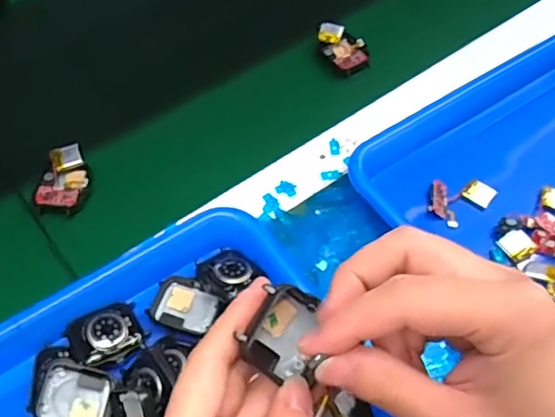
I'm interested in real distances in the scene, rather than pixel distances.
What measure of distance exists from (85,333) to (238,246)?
0.379 feet

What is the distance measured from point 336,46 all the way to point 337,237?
0.639ft

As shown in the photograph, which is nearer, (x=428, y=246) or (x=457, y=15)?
(x=428, y=246)

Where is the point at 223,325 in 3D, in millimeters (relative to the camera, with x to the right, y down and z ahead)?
(-22, 47, 230)

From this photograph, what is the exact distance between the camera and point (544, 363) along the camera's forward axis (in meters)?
0.20

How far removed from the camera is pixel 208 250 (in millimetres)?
404

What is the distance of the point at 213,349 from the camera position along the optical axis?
0.737ft

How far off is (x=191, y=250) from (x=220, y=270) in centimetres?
3.4

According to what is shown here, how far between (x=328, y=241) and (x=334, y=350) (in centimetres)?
21.1

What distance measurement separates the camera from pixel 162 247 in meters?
0.40

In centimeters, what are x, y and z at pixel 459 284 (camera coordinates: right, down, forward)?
(6.5, 2.7, 20.7)

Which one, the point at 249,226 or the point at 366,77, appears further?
the point at 366,77

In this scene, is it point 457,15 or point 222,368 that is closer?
point 222,368

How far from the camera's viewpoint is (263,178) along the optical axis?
45.2cm

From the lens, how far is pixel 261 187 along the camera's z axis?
447 millimetres

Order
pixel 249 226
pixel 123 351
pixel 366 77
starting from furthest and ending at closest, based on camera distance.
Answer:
1. pixel 366 77
2. pixel 249 226
3. pixel 123 351

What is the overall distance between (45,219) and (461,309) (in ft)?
1.05

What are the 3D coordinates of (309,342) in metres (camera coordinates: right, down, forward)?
(0.012, 0.050, 0.215)

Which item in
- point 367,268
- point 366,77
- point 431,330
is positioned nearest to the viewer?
point 431,330

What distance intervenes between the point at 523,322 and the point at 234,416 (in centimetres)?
12.2

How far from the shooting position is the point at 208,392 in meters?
0.22

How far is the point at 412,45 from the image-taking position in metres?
0.53

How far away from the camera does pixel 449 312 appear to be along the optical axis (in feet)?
0.66
